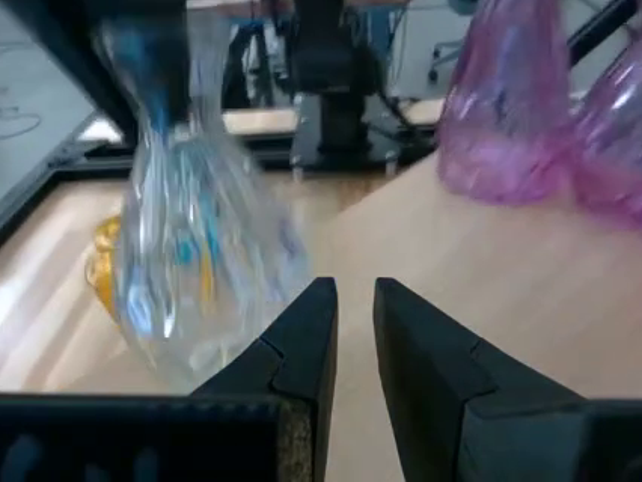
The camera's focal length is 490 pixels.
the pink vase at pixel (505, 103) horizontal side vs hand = right
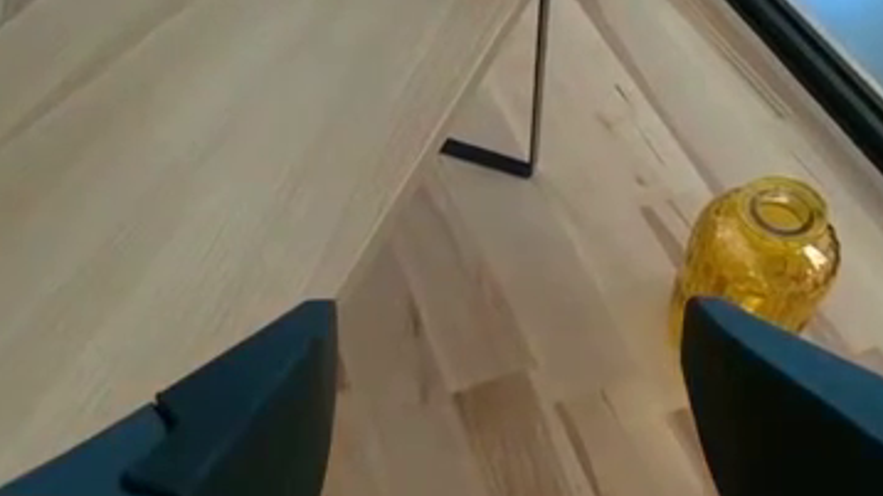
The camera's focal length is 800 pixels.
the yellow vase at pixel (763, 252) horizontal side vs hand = right
